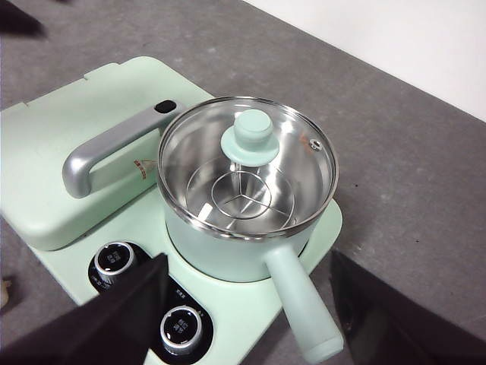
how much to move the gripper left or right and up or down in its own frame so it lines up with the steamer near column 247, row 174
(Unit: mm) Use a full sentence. The alignment correction needed for the steamer near column 247, row 174 in the gripper's own frame is 2 mm to the left and 34 mm down.
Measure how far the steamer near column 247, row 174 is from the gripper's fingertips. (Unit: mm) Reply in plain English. Straight-line range from the fingertips to the steamer near column 247, row 174: 190 mm.
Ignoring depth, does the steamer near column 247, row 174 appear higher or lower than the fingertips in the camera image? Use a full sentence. In the camera image, the steamer near column 247, row 174 appears higher than the fingertips.
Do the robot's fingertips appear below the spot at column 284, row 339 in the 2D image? No.
